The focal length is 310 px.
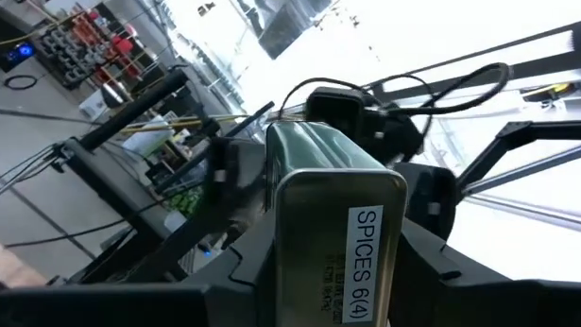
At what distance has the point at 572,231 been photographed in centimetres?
236.2

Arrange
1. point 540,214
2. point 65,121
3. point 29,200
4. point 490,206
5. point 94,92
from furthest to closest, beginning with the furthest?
point 94,92 → point 65,121 → point 490,206 → point 540,214 → point 29,200

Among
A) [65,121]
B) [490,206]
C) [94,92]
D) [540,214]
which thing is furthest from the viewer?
[94,92]

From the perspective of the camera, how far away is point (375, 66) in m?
3.200

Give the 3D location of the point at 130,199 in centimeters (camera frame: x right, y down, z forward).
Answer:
(-51.1, 11.7, 98.5)

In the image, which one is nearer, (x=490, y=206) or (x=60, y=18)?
(x=490, y=206)

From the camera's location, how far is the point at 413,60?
2.743 metres

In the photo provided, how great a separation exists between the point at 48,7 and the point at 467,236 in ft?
18.733

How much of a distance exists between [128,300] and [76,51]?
5405mm

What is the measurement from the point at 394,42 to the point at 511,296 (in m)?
3.196

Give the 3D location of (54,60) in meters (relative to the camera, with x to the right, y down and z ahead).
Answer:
(-3.270, -1.433, 4.283)

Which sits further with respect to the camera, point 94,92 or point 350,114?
point 94,92

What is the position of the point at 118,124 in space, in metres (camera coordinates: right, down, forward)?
(-0.577, -0.131, 1.035)

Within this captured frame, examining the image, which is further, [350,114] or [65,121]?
[65,121]

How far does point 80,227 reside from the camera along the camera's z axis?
2490mm

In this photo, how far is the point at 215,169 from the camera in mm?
238

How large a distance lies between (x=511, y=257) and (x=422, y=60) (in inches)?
72.74

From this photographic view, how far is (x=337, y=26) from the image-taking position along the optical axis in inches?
132.75

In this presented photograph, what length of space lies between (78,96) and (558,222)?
582.4cm

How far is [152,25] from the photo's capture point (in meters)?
4.487

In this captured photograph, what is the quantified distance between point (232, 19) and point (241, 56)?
1.701 ft

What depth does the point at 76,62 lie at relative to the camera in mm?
4341

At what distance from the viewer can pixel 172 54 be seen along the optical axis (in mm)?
4595
